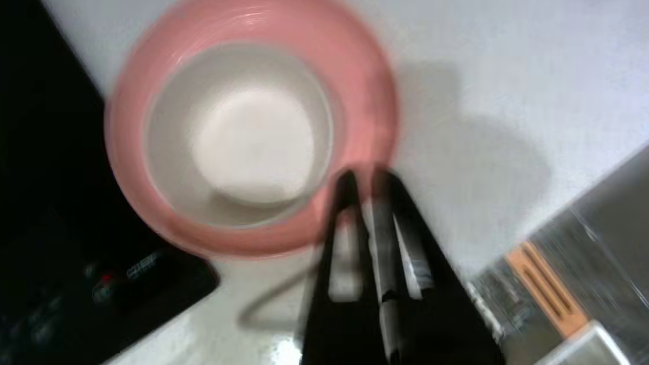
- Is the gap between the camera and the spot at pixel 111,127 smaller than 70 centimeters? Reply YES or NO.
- YES.
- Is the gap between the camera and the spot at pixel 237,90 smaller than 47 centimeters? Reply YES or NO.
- YES.
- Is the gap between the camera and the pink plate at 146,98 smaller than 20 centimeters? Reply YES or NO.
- NO.
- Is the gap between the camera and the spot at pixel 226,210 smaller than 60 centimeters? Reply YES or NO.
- YES.
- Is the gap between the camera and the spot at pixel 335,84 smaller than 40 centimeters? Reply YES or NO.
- YES.
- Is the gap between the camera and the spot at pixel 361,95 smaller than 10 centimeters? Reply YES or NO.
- NO.
